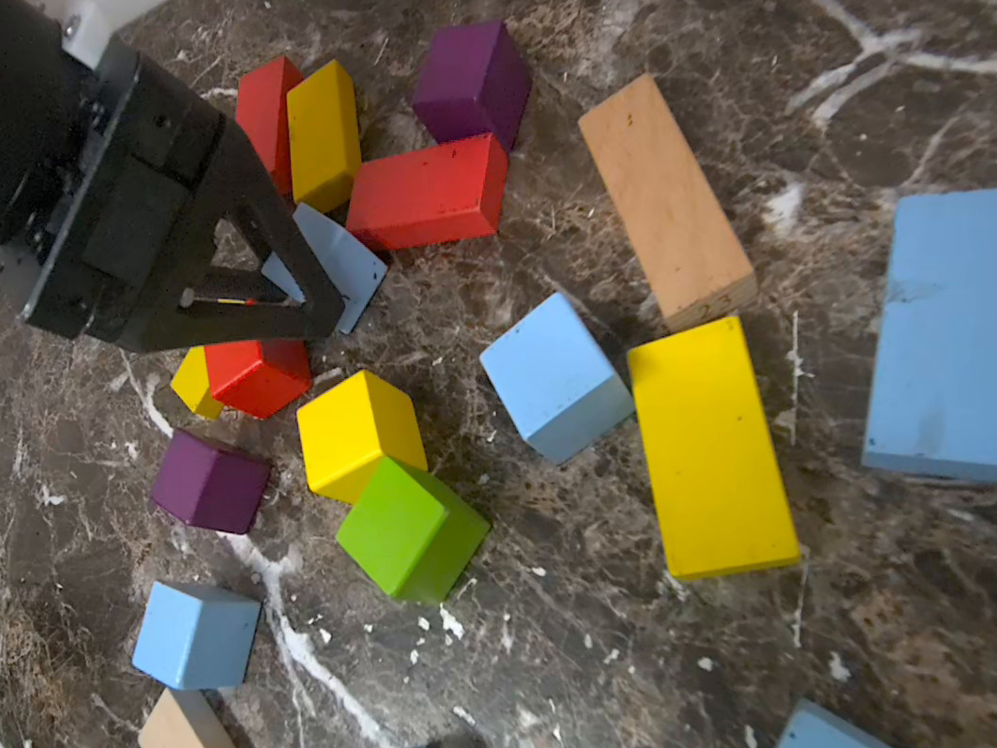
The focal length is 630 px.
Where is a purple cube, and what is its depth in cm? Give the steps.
Pixel: (470, 98)
Opposite edges: (421, 68), (527, 99)
Size in the image = sqrt((527 - 421)^2 + (99 - 68)^2) = 110 px
Physical size: about 4.0 cm
Depth = focal length * physical size / size in the image = 630 * 4.0 / 110 = 22.9 cm
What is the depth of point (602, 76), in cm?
22.2
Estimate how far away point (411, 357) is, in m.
0.237
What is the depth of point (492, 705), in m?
0.192
